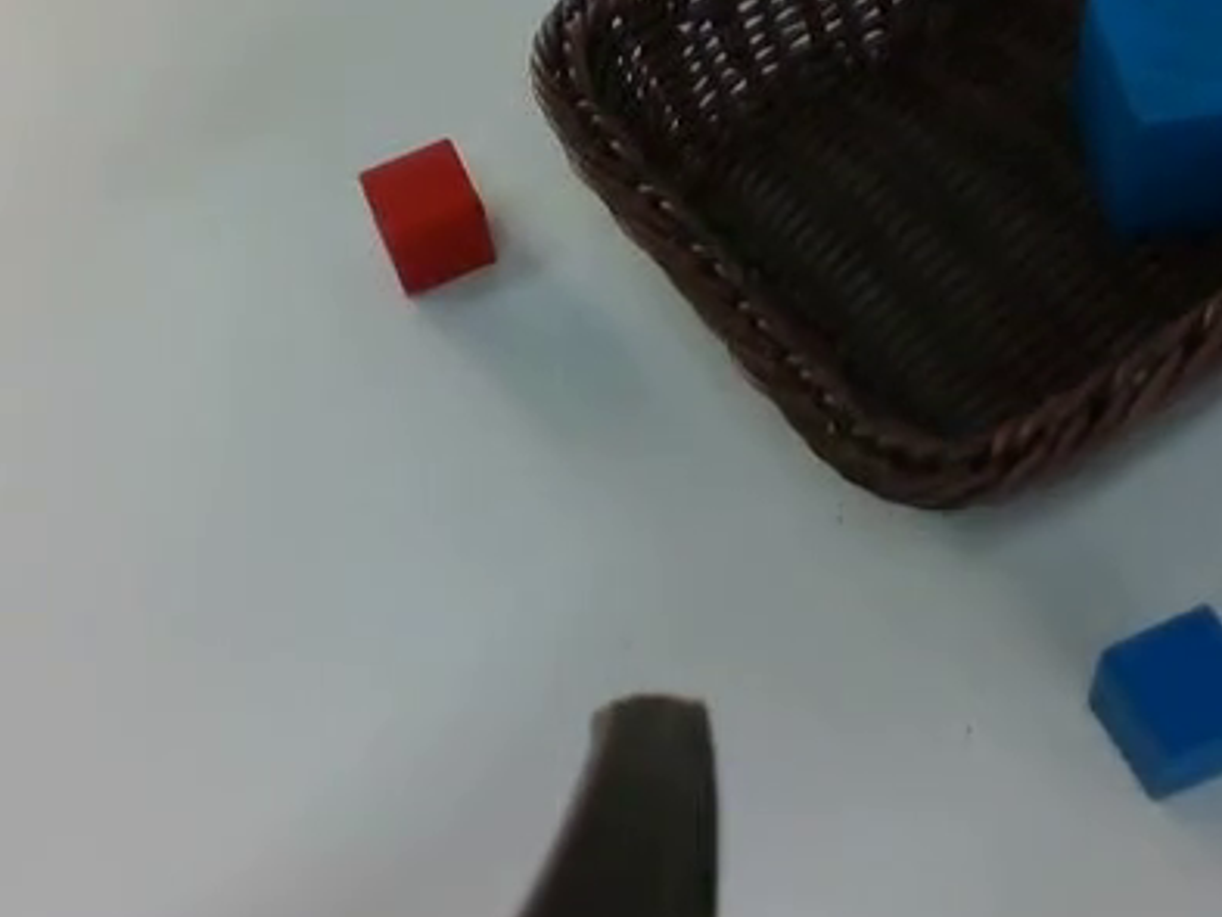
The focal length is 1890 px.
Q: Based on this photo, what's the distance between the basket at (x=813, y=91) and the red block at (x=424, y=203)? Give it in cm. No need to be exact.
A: about 12 cm
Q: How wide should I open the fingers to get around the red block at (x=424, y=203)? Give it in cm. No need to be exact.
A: about 3 cm
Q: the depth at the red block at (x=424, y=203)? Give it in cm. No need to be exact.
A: about 54 cm
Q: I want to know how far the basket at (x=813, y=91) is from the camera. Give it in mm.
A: about 568 mm
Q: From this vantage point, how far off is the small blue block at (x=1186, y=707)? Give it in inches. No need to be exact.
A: about 17 in
